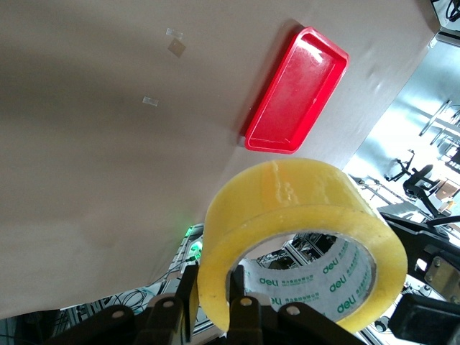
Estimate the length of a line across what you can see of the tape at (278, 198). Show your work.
Physical size ≈ 9.7 cm
Edge pixels: (203, 244), (401, 246)
Size in the image = √((401 - 203)² + (246 - 244)²) = 198 px
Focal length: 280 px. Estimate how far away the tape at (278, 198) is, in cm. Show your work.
Depth = focal length × physical size / size in the image = 280 × 9.7 / 198 = 13.7 cm
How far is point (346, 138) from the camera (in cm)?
120.0
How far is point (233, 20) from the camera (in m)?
0.551
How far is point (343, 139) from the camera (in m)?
1.190
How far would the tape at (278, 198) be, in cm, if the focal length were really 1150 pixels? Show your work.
Depth = focal length × physical size / size in the image = 1150 × 9.7 / 198 = 56.3 cm
